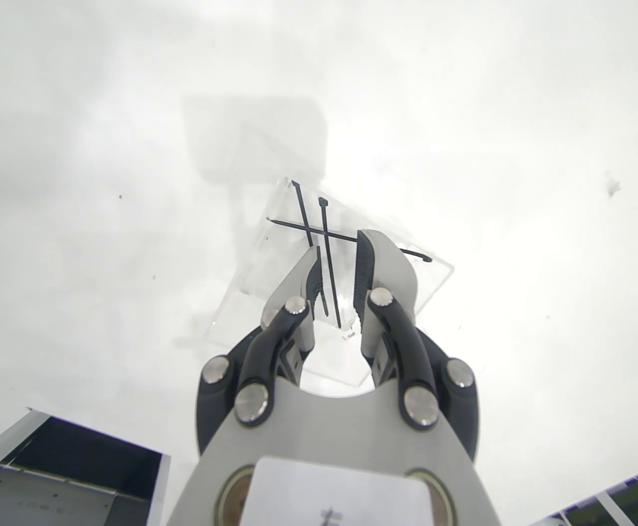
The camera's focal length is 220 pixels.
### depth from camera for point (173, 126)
11.2cm

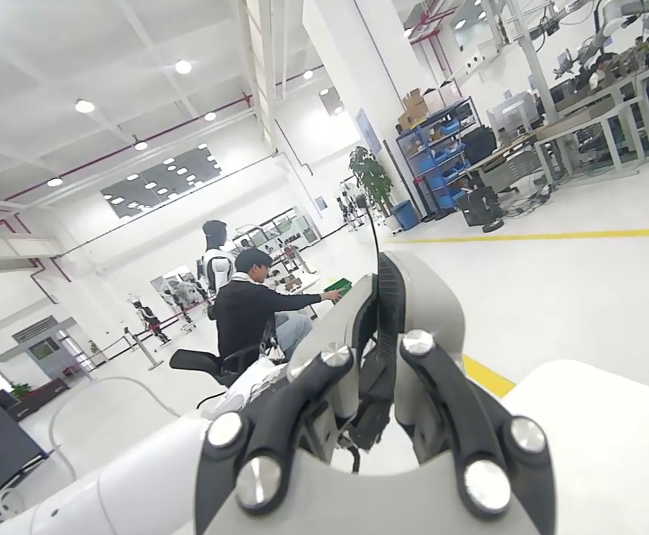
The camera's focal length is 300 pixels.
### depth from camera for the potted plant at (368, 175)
555.4cm

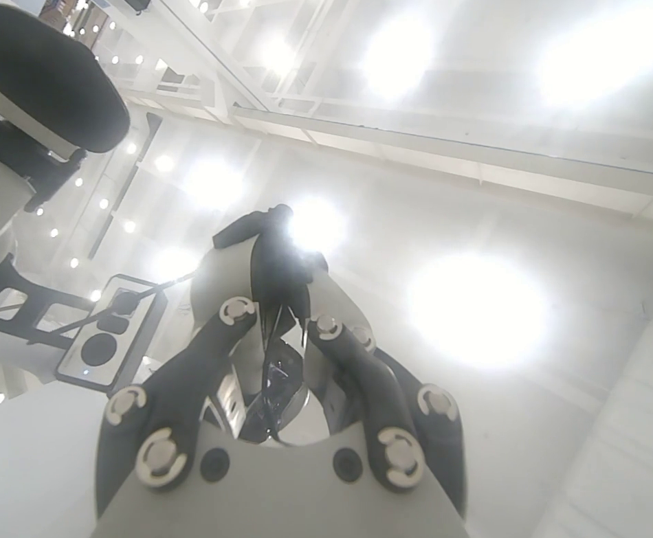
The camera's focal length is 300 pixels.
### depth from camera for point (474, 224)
264.4cm

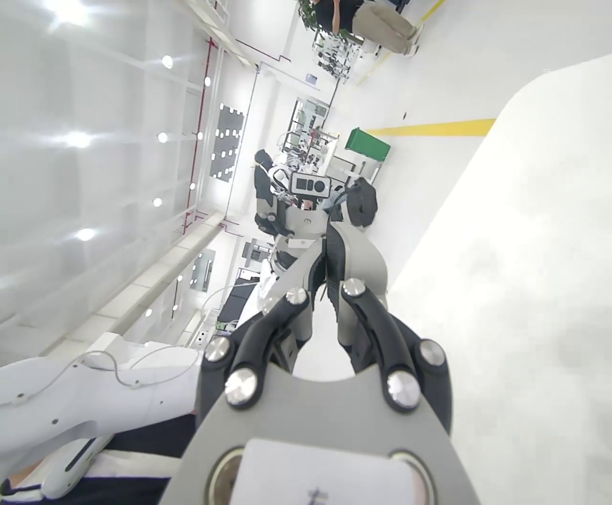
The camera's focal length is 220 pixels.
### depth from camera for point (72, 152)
366.1cm

